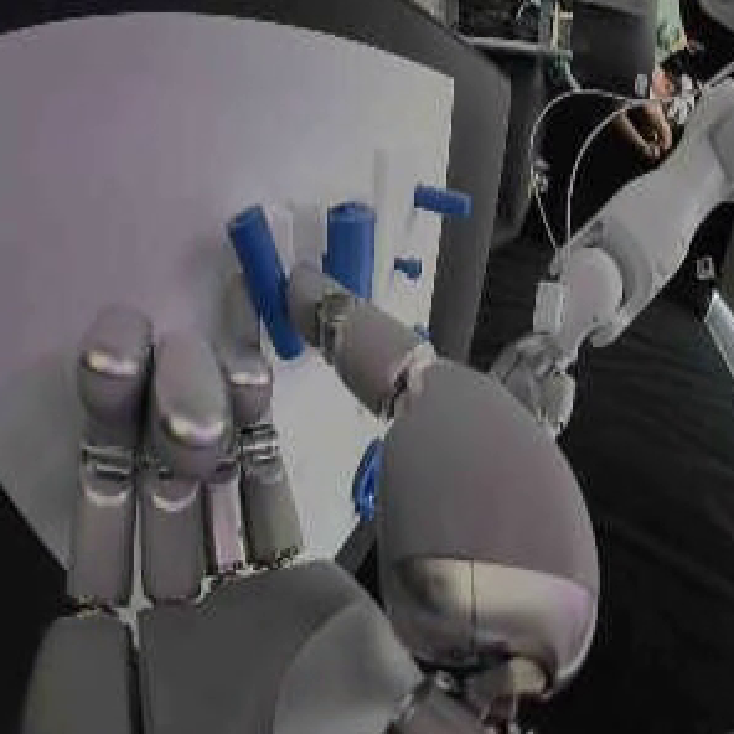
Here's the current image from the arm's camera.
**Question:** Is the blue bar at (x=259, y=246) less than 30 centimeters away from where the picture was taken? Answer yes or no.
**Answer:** yes

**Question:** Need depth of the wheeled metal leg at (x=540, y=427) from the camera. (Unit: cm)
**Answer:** not in the image

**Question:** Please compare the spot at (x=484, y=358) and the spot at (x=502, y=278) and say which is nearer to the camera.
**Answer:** the spot at (x=484, y=358)

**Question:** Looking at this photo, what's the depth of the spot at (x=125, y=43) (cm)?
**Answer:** 6.4 centimeters

